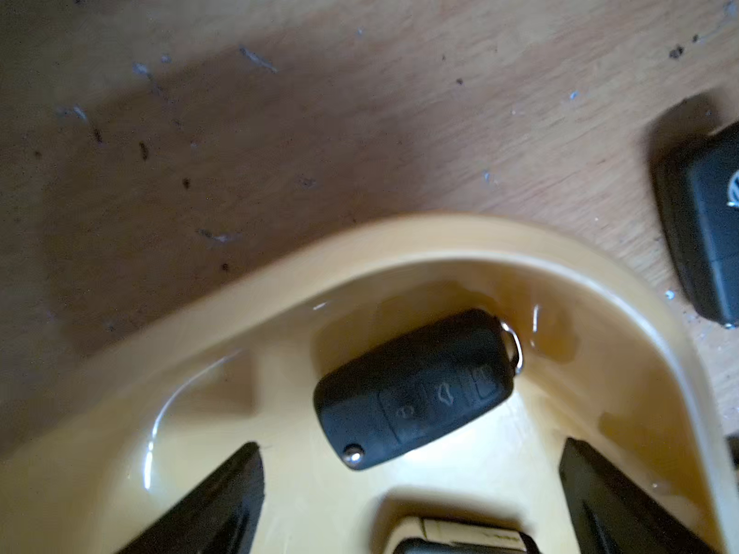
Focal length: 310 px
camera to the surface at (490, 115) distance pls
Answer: Maybe 0.097 meters.
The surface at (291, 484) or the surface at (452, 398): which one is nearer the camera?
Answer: I'd say the surface at (452, 398).
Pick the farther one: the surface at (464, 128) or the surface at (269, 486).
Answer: Farther: the surface at (269, 486)
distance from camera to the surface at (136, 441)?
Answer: 0.111 meters from the camera.
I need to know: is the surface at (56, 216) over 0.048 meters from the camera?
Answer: Yes
